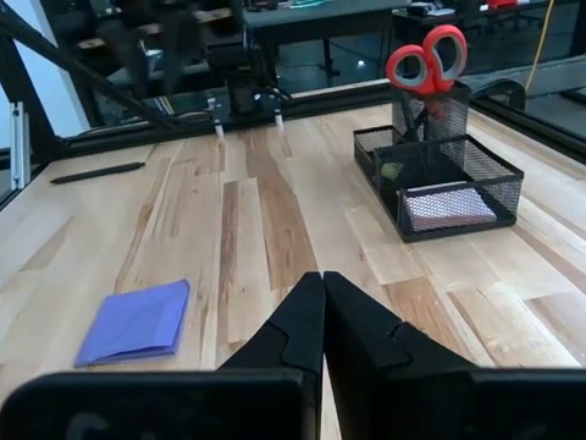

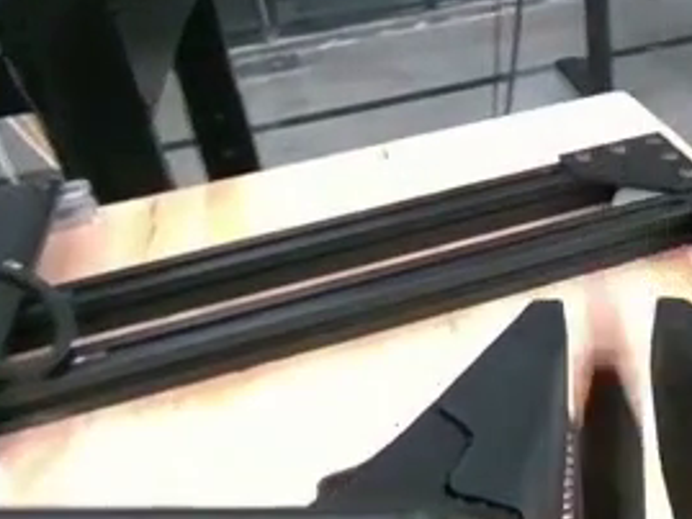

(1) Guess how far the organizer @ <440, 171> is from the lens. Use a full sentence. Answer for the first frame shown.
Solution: The organizer @ <440, 171> is at a depth of 0.436 m.
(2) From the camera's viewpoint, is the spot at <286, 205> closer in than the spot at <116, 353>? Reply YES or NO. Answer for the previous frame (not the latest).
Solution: NO
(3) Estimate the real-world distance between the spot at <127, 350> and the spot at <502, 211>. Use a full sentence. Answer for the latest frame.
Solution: The spot at <127, 350> and the spot at <502, 211> are 0.178 m apart.
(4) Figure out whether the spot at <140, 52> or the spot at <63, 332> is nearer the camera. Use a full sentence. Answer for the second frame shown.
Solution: Comparing the spot at <63, 332> with the spot at <140, 52>, the nearer to the camera is the spot at <63, 332>.
